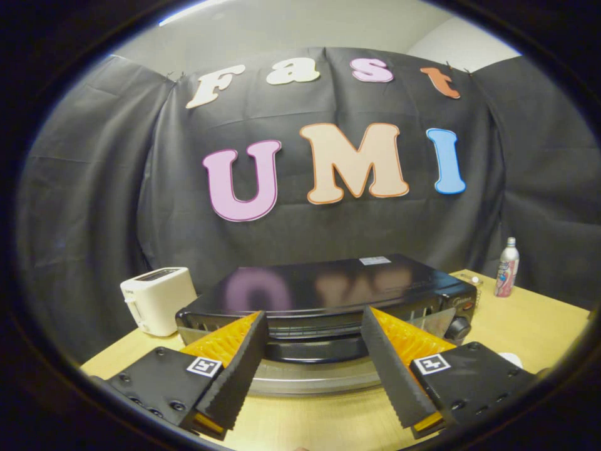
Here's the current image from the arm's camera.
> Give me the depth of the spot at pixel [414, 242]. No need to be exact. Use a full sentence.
The spot at pixel [414, 242] appears at a camera distance of 63 centimeters.
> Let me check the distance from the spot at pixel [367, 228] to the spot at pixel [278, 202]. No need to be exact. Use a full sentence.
In the real scene, the spot at pixel [367, 228] and the spot at pixel [278, 202] are separated by 30 centimeters, point to point.
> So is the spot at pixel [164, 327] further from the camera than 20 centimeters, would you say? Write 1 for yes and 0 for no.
1
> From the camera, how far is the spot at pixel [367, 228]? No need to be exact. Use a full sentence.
The camera depth at the spot at pixel [367, 228] is 63 centimeters.
